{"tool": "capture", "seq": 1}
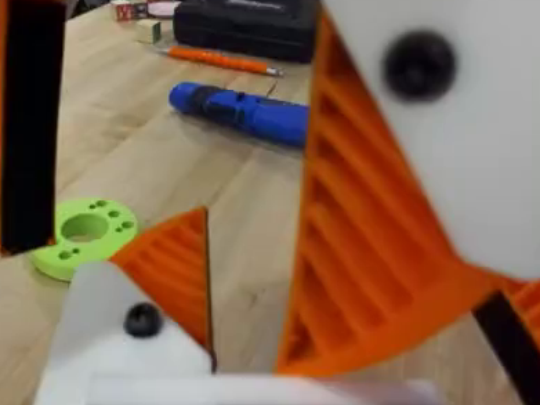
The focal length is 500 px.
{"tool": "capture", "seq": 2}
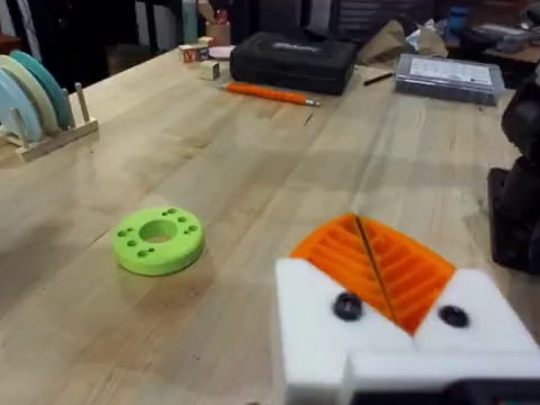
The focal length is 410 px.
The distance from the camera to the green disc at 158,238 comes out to 421 mm.
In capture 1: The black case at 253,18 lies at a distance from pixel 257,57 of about 58 mm.
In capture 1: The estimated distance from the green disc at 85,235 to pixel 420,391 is 373 mm.
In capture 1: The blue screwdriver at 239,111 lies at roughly 567 mm from the camera.
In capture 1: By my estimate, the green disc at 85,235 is 411 mm from the camera.
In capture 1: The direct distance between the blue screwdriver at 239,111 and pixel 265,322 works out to 279 mm.
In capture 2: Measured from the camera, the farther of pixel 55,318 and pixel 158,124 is pixel 158,124.
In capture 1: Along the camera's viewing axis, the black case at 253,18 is 767 mm out.
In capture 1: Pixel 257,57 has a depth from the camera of 795 mm.
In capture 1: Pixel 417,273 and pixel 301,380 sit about 40 mm from each other.
